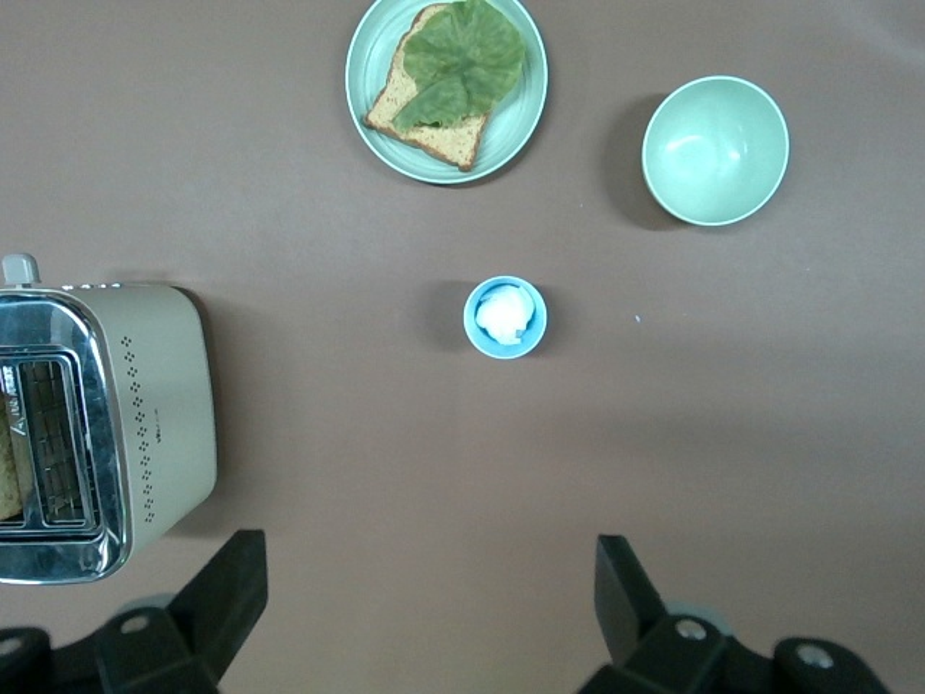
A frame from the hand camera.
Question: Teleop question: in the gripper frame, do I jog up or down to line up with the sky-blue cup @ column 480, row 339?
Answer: Up

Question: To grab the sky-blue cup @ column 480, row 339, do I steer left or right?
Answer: Right

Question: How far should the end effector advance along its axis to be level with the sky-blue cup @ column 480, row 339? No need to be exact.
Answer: ~0.40 m

